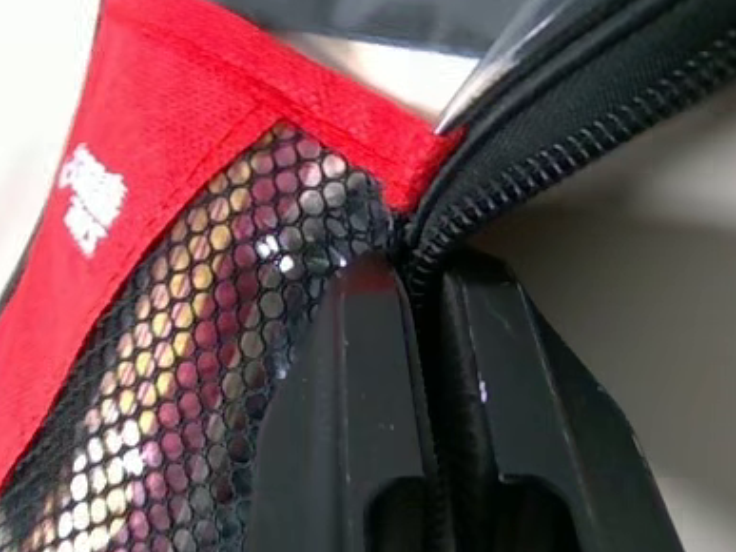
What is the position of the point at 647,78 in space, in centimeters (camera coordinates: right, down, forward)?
(2.7, -1.9, 7.2)

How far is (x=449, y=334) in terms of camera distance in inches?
2.96

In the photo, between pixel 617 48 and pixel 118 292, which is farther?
pixel 118 292

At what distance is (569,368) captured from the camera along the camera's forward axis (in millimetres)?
72

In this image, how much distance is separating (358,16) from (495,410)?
0.227 feet

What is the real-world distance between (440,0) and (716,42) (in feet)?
0.140

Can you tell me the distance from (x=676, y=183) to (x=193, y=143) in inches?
2.78

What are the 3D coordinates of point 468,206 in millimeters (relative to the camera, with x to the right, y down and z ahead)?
(11, -8, 83)

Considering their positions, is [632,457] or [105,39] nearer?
[632,457]

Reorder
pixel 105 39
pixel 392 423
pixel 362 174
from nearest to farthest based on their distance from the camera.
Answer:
pixel 392 423 < pixel 362 174 < pixel 105 39

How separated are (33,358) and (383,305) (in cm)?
9.9

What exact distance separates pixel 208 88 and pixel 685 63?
0.072 meters

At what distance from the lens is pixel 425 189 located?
8.8 cm

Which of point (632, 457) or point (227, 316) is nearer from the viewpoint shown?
point (632, 457)

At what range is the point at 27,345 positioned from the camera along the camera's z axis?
0.150 metres

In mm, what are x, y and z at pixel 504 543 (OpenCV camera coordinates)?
(12, 22, 66)

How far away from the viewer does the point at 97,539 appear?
122 mm

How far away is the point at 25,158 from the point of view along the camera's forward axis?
22.3 centimetres

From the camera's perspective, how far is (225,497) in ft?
0.354

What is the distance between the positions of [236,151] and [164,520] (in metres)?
0.056

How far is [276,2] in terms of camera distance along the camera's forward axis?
4.72 inches

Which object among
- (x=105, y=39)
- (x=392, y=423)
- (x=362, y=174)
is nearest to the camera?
(x=392, y=423)

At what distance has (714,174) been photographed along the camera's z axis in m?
0.087
